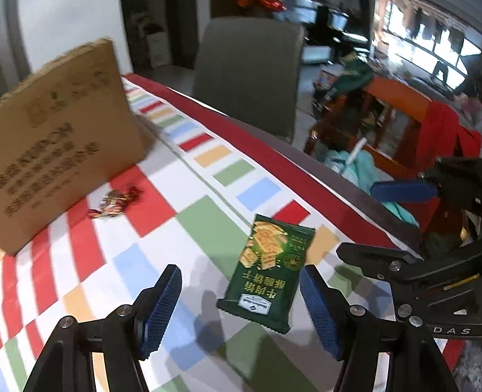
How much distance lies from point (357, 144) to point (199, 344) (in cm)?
48.9

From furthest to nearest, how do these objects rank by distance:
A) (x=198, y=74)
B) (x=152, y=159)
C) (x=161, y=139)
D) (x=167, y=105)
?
(x=198, y=74), (x=167, y=105), (x=161, y=139), (x=152, y=159)

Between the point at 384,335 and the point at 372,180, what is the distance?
0.435 metres

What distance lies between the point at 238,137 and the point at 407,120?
403 millimetres

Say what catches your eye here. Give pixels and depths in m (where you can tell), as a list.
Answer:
- big cardboard box (50, 142)
- green packet (266, 272): 0.146 m
- small shiny wrapped candy (115, 200): 0.183 m
- counter (208, 216): 0.190 m

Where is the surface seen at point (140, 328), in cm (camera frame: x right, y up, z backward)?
(-3.7, -4.8, -6.2)

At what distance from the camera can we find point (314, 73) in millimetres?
2517

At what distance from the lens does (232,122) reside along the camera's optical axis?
11.27 inches

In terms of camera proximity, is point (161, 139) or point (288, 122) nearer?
point (161, 139)

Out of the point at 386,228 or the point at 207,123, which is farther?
the point at 207,123

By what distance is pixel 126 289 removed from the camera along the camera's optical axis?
0.472ft

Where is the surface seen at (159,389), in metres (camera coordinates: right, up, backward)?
(-0.057, -0.132, -0.096)

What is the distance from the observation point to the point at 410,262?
0.273 ft

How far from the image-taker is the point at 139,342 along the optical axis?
0.190ft

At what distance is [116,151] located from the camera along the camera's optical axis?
0.666ft

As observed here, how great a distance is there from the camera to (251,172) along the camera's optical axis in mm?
224

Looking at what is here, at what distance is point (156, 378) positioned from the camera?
0.102 m
